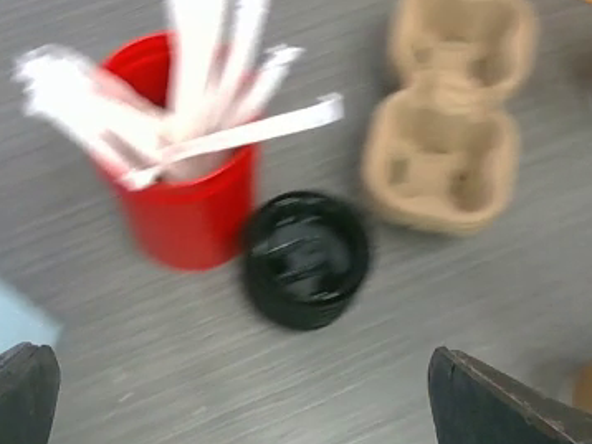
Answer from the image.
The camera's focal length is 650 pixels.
**Question:** Depth estimate for the spot at [420, 83], please.
**Answer:** around 20.0 inches

**Question:** Compare the depth of the spot at [138, 294] and the spot at [146, 222]; which is closer to the camera?
**Answer:** the spot at [146, 222]

**Question:** What's the z-distance of the spot at [306, 99] from the camera?
**Answer:** around 22.4 inches

**Question:** So how far away from us is the spot at [278, 142] in this picture?
**Answer:** around 21.7 inches

**Question:** Would you say the spot at [506, 406] is behind the spot at [136, 367], depth-wise, from the camera's view?
**Answer:** no

**Question:** What's the spatial distance between the spot at [420, 83] and the spot at [506, 406]?
**Answer:** around 16.9 inches

